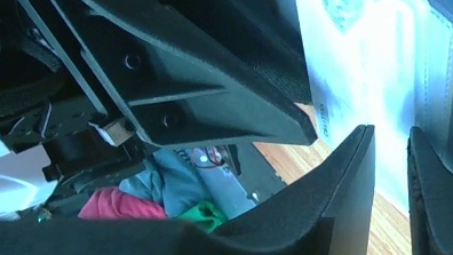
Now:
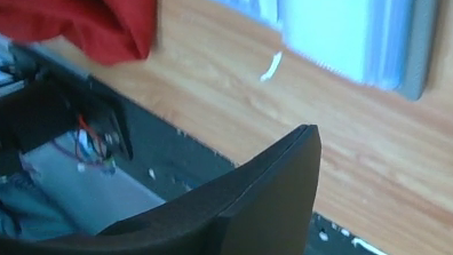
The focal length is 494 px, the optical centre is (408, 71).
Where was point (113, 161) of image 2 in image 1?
[229, 166]
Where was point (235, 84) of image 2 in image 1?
hidden
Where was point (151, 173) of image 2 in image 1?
[257, 194]
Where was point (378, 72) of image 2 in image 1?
out of view
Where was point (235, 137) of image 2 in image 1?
hidden
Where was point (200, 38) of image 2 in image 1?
hidden
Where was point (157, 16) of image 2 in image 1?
hidden
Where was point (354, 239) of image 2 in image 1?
out of view
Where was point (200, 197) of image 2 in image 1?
on the gripper
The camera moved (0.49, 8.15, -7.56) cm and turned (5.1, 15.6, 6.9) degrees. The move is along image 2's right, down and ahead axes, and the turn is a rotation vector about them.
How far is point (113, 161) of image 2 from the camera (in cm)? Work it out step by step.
Same point in image 1: (229, 166)
Lens distortion: small
Without the rotation = (229, 166) rotated by (-5.1, -15.6, -6.9) degrees = (67, 265)
Parallax in y = 265 - 161 = 104 px
Pixels from centre = 265 - 71 = 194 px
Depth = (focal length · move down - pixels from centre · move ahead) / parallax = (494 · 8.15 - 194 · (-7.56)) / 104 = (4026.1 - (-1466.64)) / 104 = 5492.74 / 104 = 52.8 cm
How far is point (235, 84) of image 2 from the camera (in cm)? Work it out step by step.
Same point in image 1: hidden, so can't triangulate
Depth ≈ 32.9 cm
